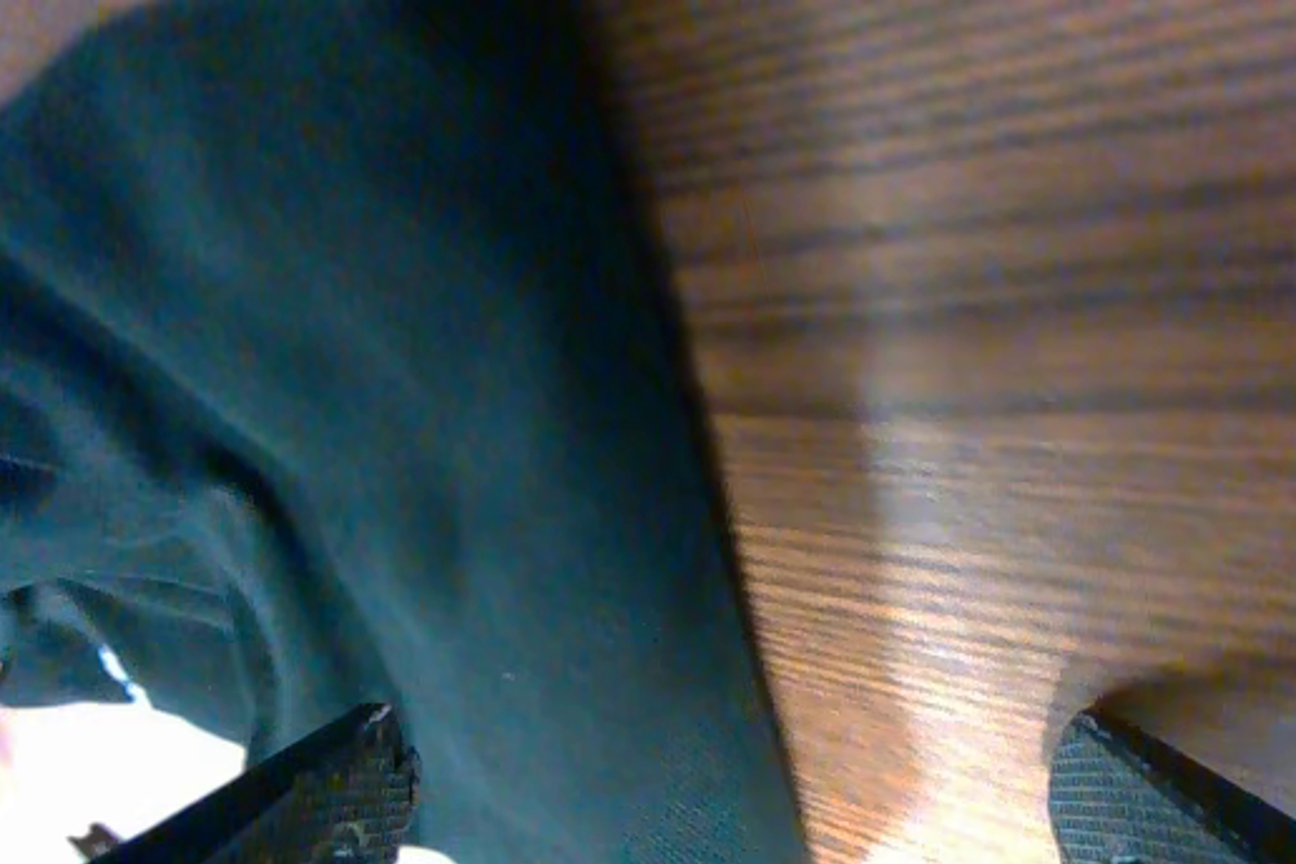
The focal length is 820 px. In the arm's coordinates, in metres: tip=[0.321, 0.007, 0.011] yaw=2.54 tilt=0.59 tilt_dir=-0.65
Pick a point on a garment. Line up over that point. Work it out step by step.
Garment: at (325, 480)
Spot straight below the gripper: (831, 642)
Error right in the picture ≈ -0.092 m
Error up in the picture ≈ 0.007 m
Picture right, in the arm's axes = (cos(yaw), sin(yaw)) = (cos(2.54), sin(2.54)) = (-0.824, 0.566)
Picture up, in the arm's axes = (-sin(yaw), cos(yaw)) = (-0.566, -0.824)
Move = error right × picture right + error up × picture up = -0.092 × (-0.824, 0.566) + 0.007 × (-0.566, -0.824) = (0.072, -0.058) m
New position = tip + move = (0.321, 0.007) + (0.072, -0.058) = (0.393, -0.051) m
Distance to move = √(0.072² + (-0.058)²) = 0.092 m
Lined up to begin with (within 0.02 m)? 0.092 ≥ 0.02, so no
